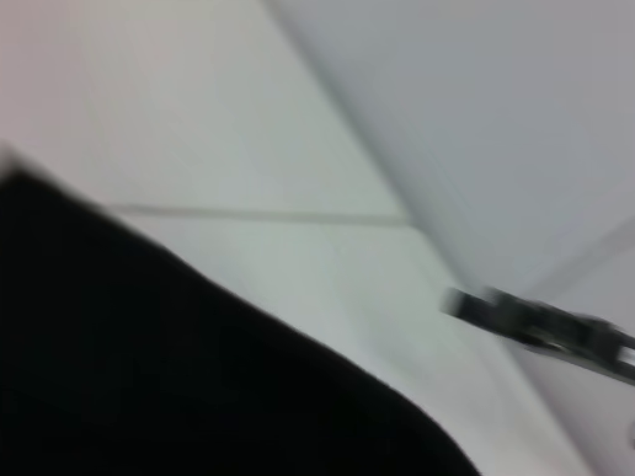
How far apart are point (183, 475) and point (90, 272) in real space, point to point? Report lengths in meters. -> 0.126 m
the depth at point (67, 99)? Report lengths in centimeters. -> 52.0 cm
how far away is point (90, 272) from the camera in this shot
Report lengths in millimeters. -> 422 mm
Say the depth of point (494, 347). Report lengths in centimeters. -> 85.3 cm
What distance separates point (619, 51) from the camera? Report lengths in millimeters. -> 796 mm
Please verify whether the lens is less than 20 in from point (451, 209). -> Nope
